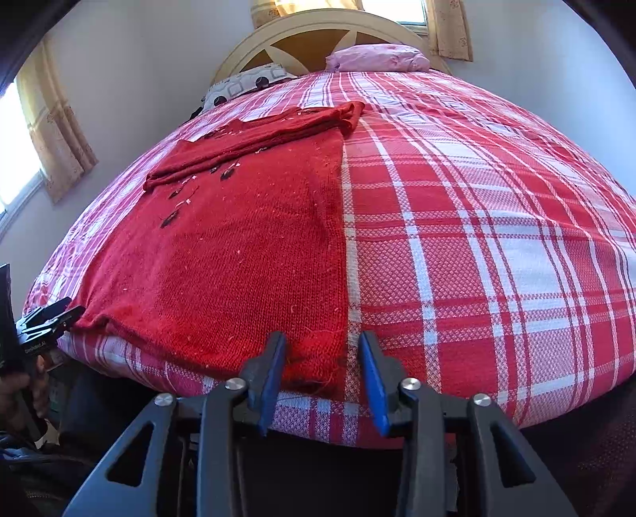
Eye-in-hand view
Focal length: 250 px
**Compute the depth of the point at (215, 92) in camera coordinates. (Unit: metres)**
About 1.070 m

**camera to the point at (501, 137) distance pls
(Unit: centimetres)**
About 24.5 cm

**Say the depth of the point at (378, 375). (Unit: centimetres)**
About 8.2 cm

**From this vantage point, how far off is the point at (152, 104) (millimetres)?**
About 1360 mm

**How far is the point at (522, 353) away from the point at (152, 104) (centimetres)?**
About 254.7 cm

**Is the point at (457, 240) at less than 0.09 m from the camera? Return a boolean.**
False

